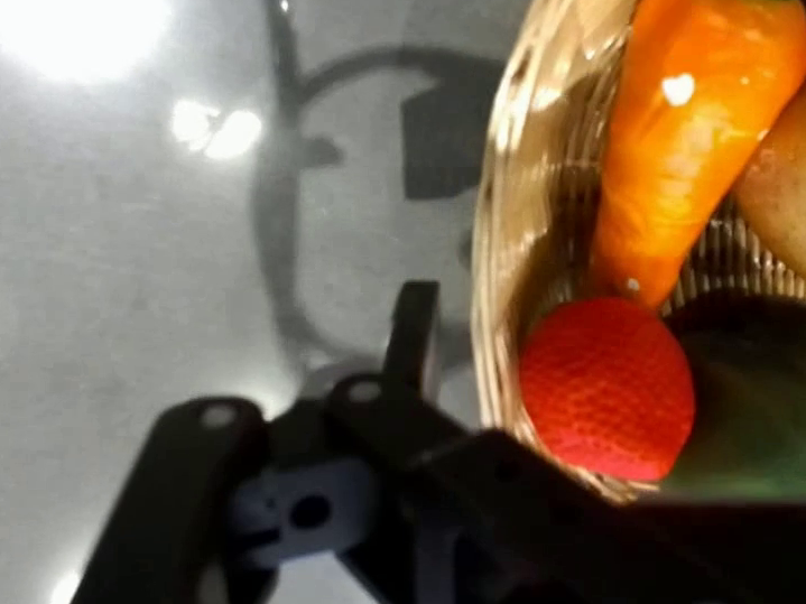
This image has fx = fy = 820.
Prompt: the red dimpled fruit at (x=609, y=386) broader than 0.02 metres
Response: Yes

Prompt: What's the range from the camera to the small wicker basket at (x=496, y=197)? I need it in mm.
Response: Its depth is about 176 millimetres.

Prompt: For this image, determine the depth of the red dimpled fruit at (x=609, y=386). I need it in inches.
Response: The camera is 7.6 inches from the red dimpled fruit at (x=609, y=386).

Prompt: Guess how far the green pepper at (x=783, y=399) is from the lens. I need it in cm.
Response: Estimated at 20.2 centimetres.

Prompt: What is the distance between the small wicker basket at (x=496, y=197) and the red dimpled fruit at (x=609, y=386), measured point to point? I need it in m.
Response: Best guess: 0.053 metres.

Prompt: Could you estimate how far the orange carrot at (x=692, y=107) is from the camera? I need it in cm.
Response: 18.8 centimetres or so.

